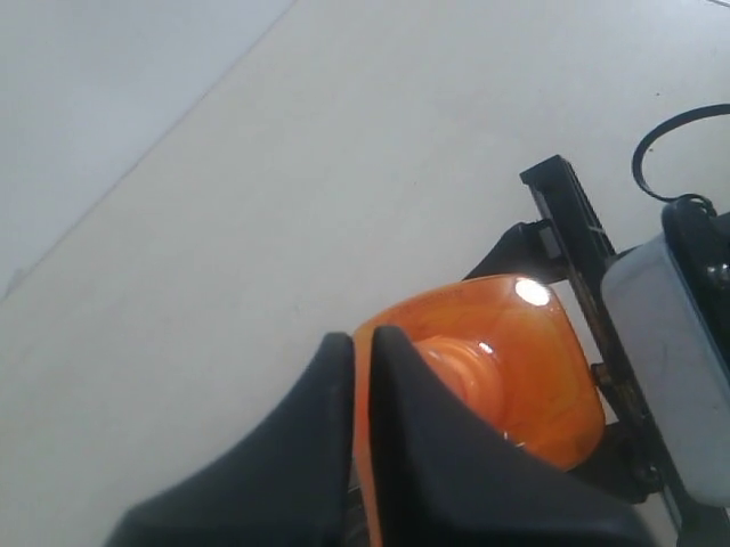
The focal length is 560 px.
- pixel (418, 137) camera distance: 478 mm.
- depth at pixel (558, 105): 475 mm.
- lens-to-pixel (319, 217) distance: 460 mm.
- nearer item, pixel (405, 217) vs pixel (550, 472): Pixel (550, 472).
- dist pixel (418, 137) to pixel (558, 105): 120 mm.
